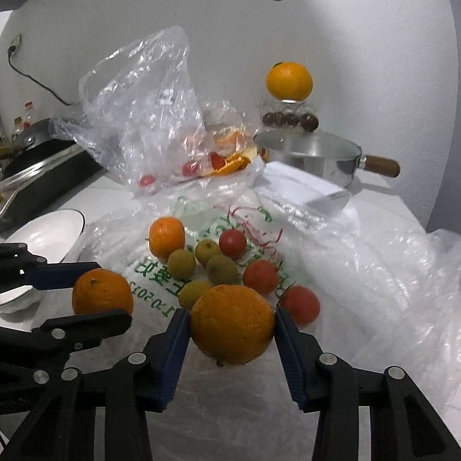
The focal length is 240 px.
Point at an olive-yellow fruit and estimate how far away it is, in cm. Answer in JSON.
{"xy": [182, 262], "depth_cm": 19.6}
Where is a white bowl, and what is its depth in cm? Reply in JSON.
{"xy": [50, 237], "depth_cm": 25.7}
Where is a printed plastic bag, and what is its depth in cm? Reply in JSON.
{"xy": [231, 434], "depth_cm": 10.4}
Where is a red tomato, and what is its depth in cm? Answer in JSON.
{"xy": [297, 299], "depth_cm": 15.2}
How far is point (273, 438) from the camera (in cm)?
10.1
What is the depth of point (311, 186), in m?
0.21
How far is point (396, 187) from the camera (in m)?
0.55
